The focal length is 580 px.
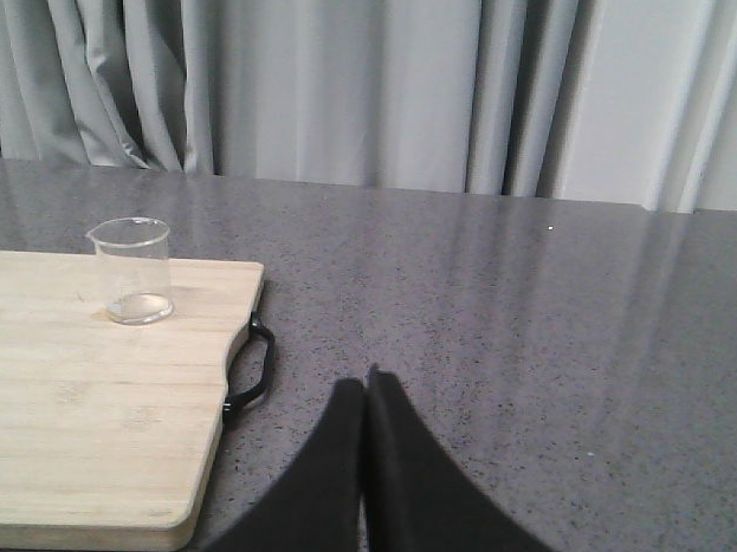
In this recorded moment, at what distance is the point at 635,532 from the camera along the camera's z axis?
0.955 feet

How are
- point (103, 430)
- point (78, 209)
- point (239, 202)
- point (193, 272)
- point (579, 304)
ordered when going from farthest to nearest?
1. point (239, 202)
2. point (78, 209)
3. point (579, 304)
4. point (193, 272)
5. point (103, 430)

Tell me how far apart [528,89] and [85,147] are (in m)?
0.598

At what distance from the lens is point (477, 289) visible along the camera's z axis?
0.525m

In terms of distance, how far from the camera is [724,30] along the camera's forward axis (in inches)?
27.06

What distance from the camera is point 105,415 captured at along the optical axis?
1.023 feet

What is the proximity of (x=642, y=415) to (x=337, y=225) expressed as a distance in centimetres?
37.3

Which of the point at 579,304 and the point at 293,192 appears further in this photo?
the point at 293,192

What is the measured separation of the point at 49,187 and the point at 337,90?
0.369 m

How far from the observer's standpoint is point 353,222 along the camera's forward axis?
2.158 ft

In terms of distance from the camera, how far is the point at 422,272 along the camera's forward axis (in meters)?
0.549

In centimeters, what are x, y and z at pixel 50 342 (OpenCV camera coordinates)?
(-20.1, 4.2, 37.1)

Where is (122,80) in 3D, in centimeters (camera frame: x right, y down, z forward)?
(-31.1, -24.7, 73.3)

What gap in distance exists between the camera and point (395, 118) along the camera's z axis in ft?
2.524

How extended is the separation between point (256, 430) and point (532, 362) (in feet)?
0.669

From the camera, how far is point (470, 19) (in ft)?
2.276

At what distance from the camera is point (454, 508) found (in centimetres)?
7.1

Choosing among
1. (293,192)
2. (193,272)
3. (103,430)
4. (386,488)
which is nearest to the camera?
(386,488)

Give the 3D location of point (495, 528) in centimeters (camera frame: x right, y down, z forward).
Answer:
(1.4, 2.8, 6.6)

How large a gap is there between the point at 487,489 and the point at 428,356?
12.4 centimetres

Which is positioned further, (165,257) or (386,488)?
(165,257)

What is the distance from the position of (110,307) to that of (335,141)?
444mm

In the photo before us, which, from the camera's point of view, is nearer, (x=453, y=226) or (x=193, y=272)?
(x=193, y=272)
